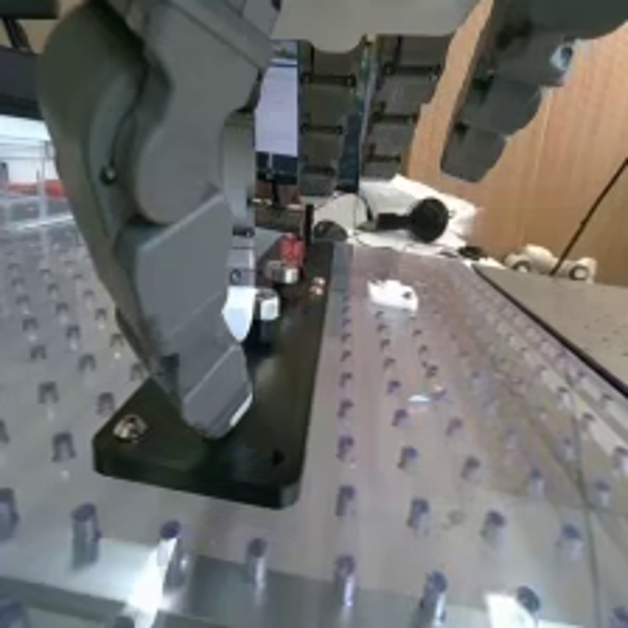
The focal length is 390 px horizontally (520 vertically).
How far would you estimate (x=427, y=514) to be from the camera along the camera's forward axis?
124mm

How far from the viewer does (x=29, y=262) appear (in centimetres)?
29.4

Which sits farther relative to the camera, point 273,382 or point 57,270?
point 57,270

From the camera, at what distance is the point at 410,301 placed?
309mm

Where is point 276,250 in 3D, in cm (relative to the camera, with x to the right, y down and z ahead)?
(-4.2, -4.6, 38.3)

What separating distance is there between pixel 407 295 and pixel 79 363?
234 millimetres

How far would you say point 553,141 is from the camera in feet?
8.162

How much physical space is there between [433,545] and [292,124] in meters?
1.118

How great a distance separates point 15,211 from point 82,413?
1.244ft

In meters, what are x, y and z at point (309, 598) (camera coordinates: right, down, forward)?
(-0.002, 0.055, 0.097)

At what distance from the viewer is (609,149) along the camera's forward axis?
2527 millimetres

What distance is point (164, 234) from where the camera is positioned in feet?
0.228

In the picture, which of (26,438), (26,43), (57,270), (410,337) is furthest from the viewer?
(26,43)

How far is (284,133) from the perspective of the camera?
1.132 meters

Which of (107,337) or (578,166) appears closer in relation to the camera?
(107,337)

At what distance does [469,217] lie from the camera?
120.8 centimetres

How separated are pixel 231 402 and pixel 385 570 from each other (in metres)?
0.057

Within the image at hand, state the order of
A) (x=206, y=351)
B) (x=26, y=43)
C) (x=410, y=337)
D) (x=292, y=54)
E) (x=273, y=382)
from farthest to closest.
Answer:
(x=26, y=43), (x=292, y=54), (x=410, y=337), (x=273, y=382), (x=206, y=351)

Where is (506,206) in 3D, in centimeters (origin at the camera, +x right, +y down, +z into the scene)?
(123.9, -53.0, 252.0)

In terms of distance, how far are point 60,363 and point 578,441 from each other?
0.240m

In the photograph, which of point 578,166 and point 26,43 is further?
point 578,166

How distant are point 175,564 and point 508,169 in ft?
9.184

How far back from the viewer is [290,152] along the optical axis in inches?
44.62
